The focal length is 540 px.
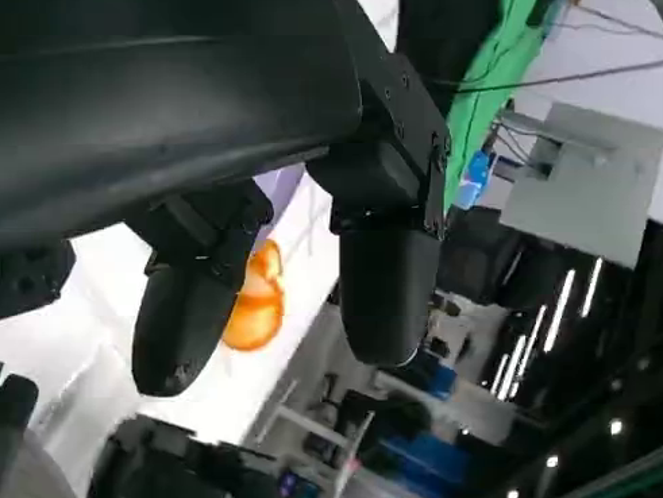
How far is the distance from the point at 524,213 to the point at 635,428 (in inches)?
142.51

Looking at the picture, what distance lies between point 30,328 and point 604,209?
1408 mm

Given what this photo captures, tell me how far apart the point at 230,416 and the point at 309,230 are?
9.60 inches

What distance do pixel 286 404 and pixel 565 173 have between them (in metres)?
3.53

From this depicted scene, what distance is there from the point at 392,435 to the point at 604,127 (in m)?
4.84

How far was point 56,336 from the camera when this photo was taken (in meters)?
0.29

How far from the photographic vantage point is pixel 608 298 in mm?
5491

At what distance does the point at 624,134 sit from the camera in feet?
4.99

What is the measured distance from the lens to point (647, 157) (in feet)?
4.78

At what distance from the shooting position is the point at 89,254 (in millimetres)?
294

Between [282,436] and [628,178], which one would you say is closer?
[628,178]

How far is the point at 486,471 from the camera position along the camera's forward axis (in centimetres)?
539.2

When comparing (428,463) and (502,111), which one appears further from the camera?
(428,463)

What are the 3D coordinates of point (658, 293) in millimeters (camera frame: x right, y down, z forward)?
(3212, 437, 4970)

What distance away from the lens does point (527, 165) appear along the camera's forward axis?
58.82 inches

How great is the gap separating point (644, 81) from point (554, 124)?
2.463 feet

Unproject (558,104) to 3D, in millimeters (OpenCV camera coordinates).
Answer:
(717, -459, 1651)

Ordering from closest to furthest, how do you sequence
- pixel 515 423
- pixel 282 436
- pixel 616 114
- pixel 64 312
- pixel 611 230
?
pixel 64 312, pixel 611 230, pixel 616 114, pixel 282 436, pixel 515 423

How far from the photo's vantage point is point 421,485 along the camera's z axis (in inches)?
216.20

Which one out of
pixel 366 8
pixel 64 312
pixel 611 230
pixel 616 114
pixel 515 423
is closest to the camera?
pixel 64 312

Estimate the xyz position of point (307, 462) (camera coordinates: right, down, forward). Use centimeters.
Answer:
(-22.0, 195.5, 478.4)

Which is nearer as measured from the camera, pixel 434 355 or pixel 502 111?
pixel 502 111

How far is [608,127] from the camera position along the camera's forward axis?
60.73 inches
